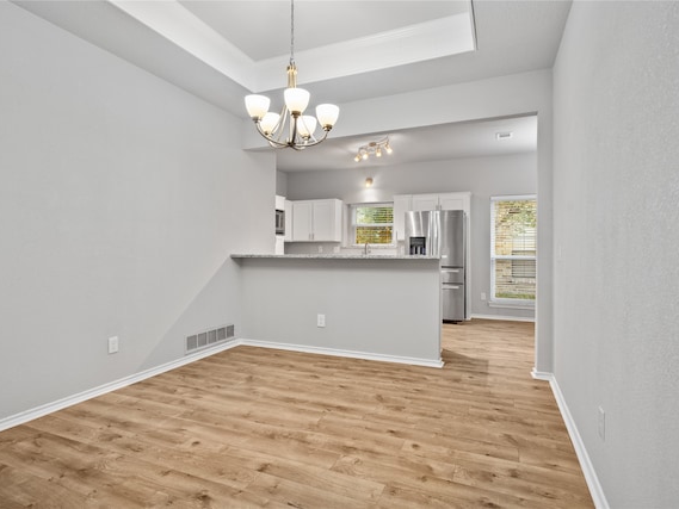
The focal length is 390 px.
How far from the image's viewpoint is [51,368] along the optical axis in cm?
251

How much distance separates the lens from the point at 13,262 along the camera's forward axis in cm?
231

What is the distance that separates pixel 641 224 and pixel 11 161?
3100 millimetres

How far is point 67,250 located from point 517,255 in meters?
6.08

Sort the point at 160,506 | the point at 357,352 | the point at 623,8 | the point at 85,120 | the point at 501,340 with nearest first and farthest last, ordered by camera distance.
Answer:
1. the point at 623,8
2. the point at 160,506
3. the point at 85,120
4. the point at 357,352
5. the point at 501,340

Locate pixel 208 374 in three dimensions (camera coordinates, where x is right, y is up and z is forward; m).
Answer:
(-1.11, -1.02, 3.26)

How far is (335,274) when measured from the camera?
3.95 m

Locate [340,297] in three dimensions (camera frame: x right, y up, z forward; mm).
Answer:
(11, -436, 3926)

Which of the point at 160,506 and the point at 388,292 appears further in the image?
the point at 388,292

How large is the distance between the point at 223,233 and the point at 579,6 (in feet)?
11.1

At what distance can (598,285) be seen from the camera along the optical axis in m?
1.62

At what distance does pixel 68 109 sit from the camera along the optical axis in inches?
102

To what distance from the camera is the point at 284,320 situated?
13.7 feet

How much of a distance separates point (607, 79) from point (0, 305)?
3.26 metres

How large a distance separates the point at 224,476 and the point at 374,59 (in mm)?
3086

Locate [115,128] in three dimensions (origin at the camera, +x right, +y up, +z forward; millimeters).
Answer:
(-1703, 960, 2924)

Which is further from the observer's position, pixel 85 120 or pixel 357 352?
pixel 357 352

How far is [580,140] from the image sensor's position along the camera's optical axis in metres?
2.01

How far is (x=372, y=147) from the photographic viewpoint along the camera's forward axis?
576 cm

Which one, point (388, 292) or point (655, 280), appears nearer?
point (655, 280)

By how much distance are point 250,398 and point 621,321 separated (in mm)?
2262

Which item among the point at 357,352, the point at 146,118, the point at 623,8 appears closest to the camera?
the point at 623,8

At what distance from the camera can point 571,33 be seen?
234 centimetres
